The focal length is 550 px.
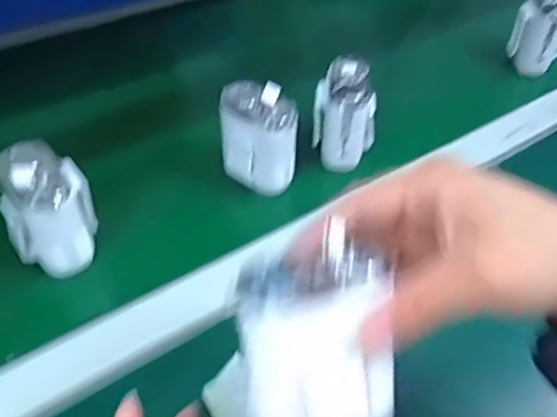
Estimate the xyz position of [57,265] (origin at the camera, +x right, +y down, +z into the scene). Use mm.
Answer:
(-164, 43, 421)

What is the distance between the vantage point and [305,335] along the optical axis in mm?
225

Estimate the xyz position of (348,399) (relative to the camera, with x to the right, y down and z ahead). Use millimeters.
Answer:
(30, 81, 231)

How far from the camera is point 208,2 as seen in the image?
0.84 metres

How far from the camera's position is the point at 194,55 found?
2.873 feet

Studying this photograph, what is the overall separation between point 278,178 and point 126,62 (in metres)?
0.45

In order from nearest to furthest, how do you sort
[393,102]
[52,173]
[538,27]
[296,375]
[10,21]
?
[296,375] < [52,173] < [538,27] < [10,21] < [393,102]

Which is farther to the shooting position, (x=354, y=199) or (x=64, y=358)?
(x=64, y=358)

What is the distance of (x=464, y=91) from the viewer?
758 mm

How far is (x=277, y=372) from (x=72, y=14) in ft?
2.12

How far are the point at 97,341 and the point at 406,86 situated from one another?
23.37 inches

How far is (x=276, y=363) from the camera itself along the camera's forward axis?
22.5cm

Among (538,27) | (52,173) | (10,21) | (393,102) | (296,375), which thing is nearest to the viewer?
(296,375)

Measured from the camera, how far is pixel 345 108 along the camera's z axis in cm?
47.5

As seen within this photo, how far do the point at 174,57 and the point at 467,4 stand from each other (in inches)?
24.87

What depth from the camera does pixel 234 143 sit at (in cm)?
46.8

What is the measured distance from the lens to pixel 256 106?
455 mm

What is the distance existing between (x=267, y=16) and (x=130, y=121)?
0.908 ft

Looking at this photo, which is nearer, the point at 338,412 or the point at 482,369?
the point at 338,412

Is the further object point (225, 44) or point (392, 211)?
point (225, 44)

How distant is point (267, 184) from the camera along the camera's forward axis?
1.612 feet

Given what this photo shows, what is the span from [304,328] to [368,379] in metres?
0.04

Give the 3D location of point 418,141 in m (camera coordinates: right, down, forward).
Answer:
(0.219, -0.105, 0.839)
